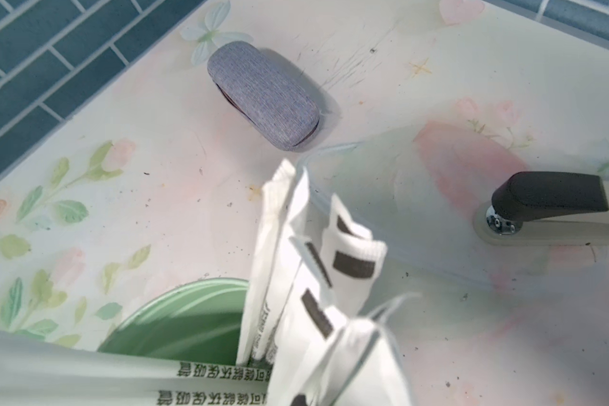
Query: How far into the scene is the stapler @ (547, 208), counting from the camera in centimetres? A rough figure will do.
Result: approximately 22 cm
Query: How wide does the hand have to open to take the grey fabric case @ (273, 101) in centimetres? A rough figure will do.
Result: approximately 6 cm
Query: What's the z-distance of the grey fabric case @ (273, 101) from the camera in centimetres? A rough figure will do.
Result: approximately 33 cm
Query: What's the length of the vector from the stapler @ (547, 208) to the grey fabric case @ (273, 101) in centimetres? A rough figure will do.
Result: approximately 25 cm
